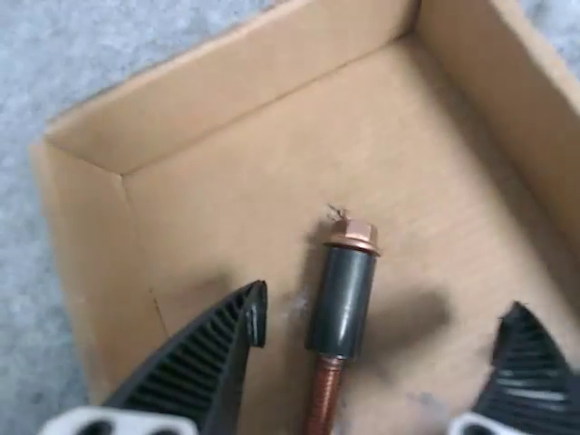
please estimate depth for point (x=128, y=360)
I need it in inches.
5
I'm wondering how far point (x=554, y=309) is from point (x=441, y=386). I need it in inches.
2
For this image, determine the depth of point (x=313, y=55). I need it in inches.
6
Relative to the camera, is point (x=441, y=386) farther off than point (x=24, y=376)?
no
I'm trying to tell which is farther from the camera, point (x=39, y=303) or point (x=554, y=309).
point (x=39, y=303)
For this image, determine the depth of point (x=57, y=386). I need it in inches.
6
